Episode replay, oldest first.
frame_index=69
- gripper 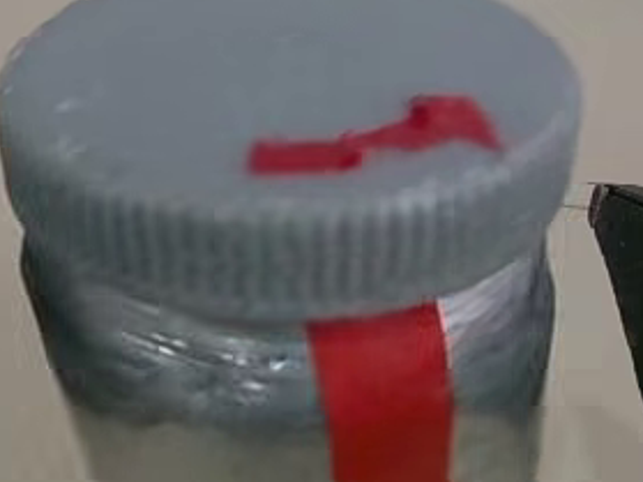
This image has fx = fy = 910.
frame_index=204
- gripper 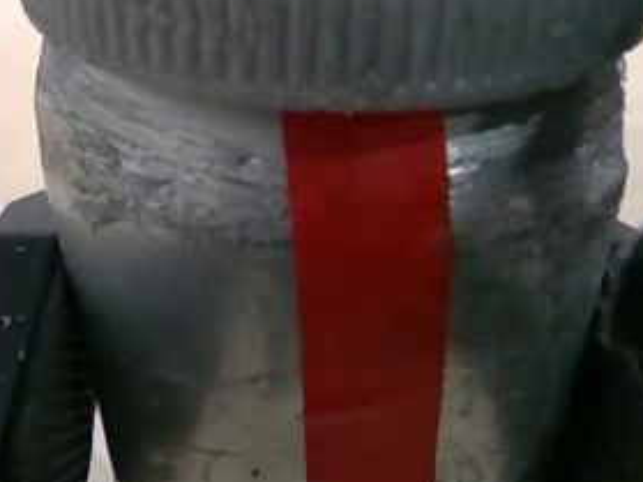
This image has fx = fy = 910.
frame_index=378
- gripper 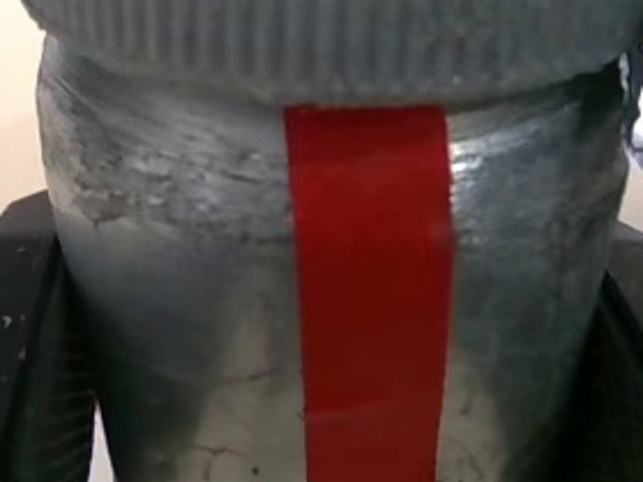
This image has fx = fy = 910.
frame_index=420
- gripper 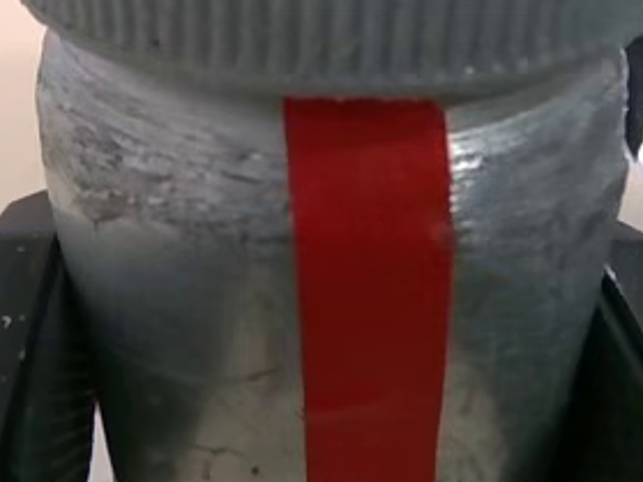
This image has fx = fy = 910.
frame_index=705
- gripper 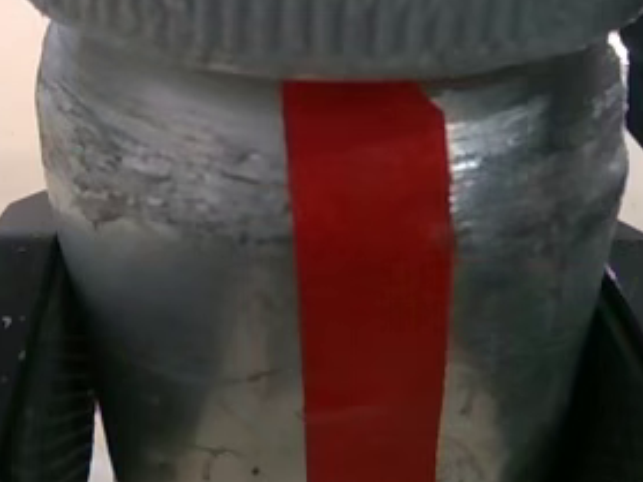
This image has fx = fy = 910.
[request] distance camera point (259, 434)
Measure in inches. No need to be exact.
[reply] Approx. 3 inches.
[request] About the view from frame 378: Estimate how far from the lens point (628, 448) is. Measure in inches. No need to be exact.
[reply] Approx. 3 inches.
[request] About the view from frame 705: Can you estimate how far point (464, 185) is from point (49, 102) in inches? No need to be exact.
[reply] Approx. 1 inch.
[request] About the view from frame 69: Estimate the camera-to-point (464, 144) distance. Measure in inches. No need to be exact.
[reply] Approx. 3 inches.
